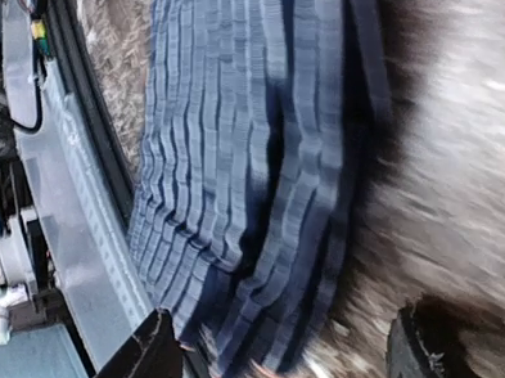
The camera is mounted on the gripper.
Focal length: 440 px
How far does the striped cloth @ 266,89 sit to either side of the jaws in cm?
0.4 to the left
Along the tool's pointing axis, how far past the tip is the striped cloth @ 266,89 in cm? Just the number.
2.3
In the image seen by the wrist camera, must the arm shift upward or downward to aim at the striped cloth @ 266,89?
up
